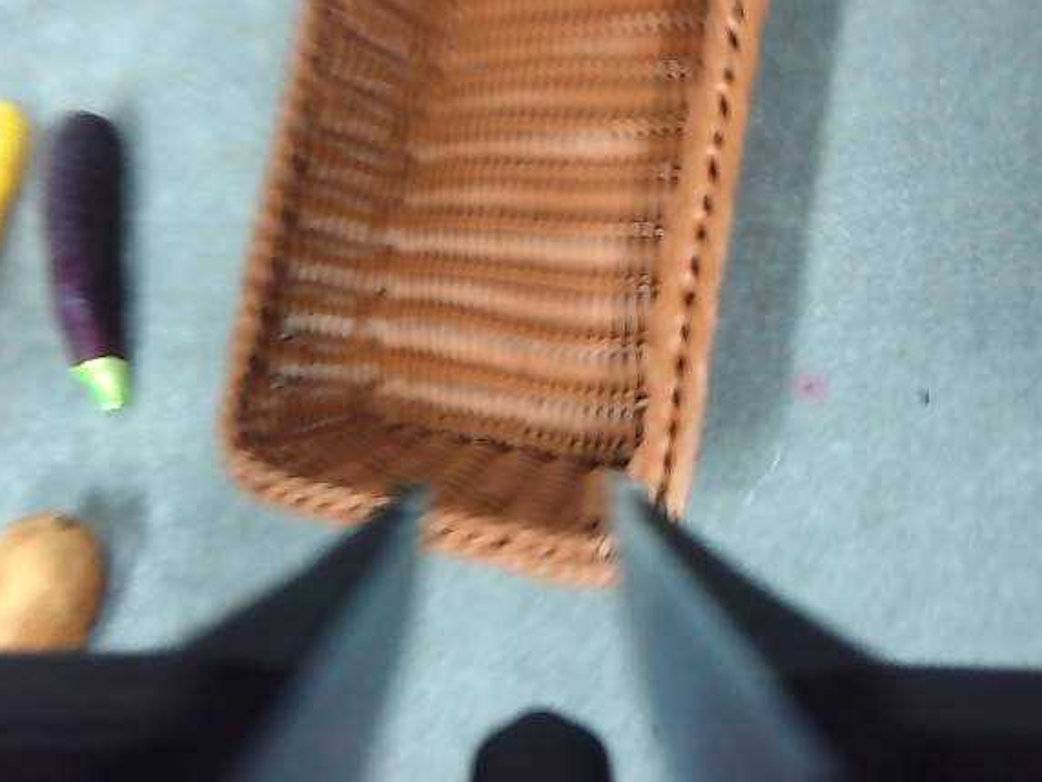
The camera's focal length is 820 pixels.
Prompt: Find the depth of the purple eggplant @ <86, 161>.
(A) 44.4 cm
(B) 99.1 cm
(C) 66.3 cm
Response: A

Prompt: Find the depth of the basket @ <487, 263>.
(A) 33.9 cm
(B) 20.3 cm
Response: A

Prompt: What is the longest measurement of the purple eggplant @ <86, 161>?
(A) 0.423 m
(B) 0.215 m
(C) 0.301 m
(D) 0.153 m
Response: D

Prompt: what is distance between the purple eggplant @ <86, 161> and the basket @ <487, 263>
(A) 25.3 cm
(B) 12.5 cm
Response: A

